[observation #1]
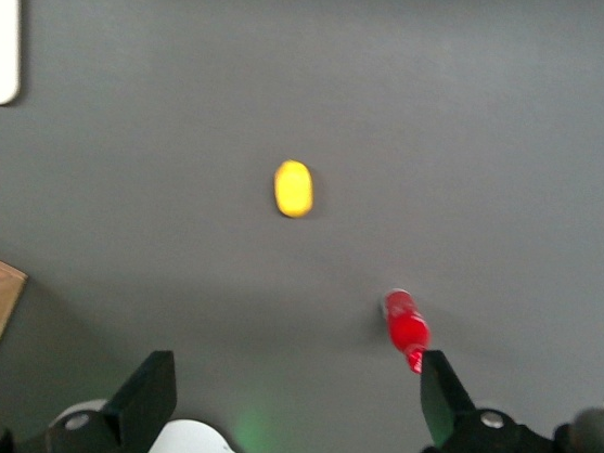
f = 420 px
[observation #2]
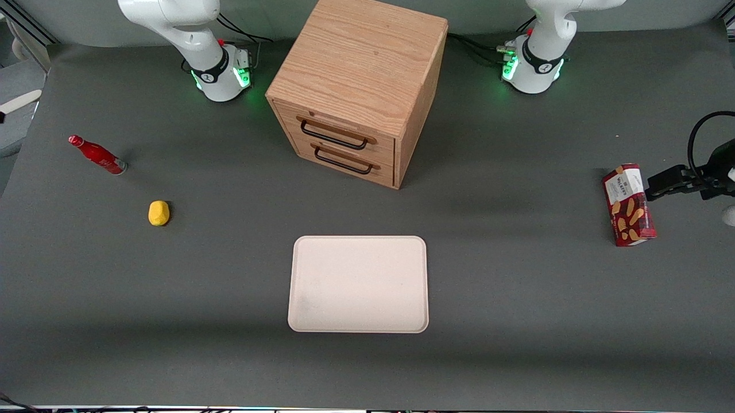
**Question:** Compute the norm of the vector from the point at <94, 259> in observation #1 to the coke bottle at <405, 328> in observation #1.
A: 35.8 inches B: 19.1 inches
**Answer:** B

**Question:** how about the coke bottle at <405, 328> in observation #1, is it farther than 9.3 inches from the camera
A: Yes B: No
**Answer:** A

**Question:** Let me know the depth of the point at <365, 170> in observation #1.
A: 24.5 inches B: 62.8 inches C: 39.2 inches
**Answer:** A

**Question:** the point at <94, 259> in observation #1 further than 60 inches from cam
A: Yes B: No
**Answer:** B

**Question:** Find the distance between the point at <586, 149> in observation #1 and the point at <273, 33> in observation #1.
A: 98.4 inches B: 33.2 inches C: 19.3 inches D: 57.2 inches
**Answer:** C

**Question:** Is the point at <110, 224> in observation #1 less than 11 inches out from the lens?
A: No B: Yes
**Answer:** A

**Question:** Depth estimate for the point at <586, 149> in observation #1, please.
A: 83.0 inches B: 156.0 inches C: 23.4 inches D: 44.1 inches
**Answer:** C

